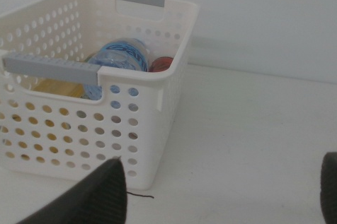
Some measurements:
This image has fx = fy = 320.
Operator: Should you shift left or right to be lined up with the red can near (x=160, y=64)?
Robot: left
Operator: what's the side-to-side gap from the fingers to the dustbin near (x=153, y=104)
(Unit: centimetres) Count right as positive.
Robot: -5.4
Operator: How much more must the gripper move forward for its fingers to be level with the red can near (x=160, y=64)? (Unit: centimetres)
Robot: 36.7
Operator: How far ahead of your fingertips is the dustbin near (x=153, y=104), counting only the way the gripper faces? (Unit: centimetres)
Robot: 14.6
